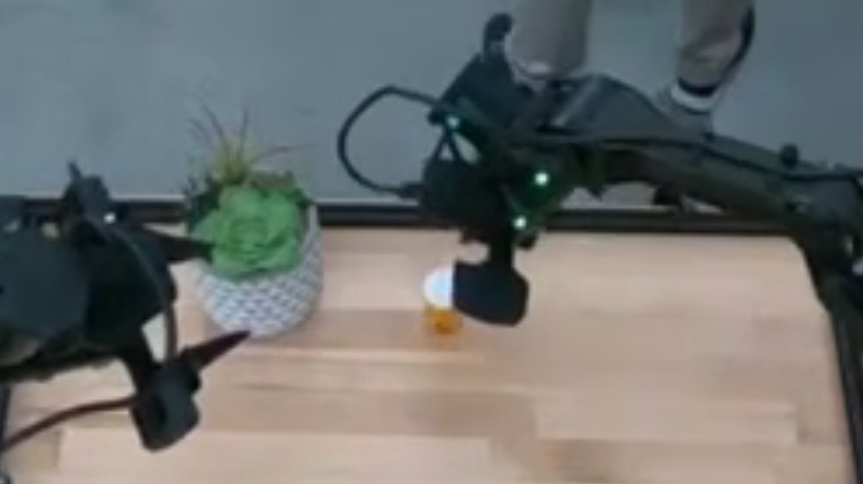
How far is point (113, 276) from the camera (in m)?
0.66
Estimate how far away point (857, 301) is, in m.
0.75
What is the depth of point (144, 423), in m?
0.72
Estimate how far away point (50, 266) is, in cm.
60.5
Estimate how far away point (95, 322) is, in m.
0.68
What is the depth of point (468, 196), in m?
0.94
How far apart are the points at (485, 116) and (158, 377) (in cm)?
35.2
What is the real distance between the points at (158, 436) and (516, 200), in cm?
37.8
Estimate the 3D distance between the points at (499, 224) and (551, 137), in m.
0.14
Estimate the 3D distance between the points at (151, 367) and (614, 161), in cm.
36.5
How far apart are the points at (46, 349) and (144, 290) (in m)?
0.08
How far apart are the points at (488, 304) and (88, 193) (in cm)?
35.8
